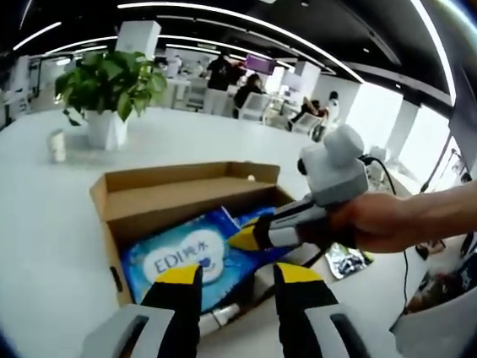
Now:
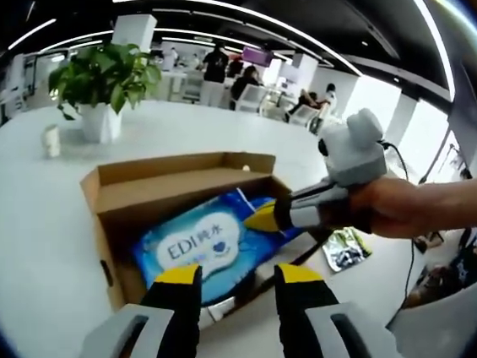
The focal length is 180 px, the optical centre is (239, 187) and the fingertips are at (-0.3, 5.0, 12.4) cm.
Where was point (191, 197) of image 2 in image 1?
[195, 207]
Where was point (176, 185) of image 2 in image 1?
[182, 194]
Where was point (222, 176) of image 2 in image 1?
[227, 185]
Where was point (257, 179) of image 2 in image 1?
[262, 189]
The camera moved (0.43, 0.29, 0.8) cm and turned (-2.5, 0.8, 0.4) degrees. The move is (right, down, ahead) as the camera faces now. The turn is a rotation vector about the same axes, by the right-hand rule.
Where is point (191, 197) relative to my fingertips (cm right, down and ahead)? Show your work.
Match in image 1: (195, 207)
Lens distortion: small
With the camera's turn undone = (195, 207) rotated by (2.5, -0.8, -0.4) degrees = (193, 199)
Parallax in x = 193 - 191 = 2 px, too small to triangulate
Depth by eye: about 23.4 cm
Right of the camera: about -6.5 cm
Down from the camera: about 1.3 cm
From the fingertips = (right, down, depth) - fingertips = (-6.5, 1.3, 23.4) - (-0.3, 5.0, 12.4) = (-6.2, -3.7, 11.0) cm
Between the fingers? no
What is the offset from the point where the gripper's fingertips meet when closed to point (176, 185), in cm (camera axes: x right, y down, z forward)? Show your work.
Match in image 1: (182, 194)
Lens distortion: small
With the camera's turn undone = (182, 194) rotated by (2.5, -0.8, -0.4) degrees = (179, 187)
Parallax in x = 179 - 176 = 3 px, too small to triangulate
Depth by eye: about 26.4 cm
Right of the camera: about -9.8 cm
Down from the camera: about -0.4 cm
From the fingertips = (right, down, depth) - fingertips = (-9.8, -0.4, 26.4) - (-0.3, 5.0, 12.4) = (-9.5, -5.4, 14.0) cm
Between the fingers? no
